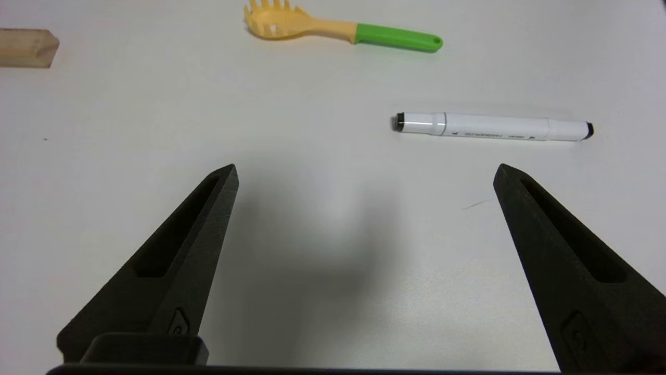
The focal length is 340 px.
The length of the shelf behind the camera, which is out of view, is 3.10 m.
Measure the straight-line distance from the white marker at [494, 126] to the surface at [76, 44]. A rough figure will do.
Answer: Roughly 0.37 m
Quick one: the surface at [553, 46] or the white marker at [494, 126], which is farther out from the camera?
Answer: The surface at [553, 46]
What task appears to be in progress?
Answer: Possibly picking up tabletop objects.
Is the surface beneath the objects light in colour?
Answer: Yes, it is.
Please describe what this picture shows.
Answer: The picture shows a white surface holding a white marker with black ends, a yellow utensil with a green handle and part of a wooden object, with two dark gripper fingers in the foreground.
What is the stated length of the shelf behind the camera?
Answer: The stated length of the shelf is 3.10 m.
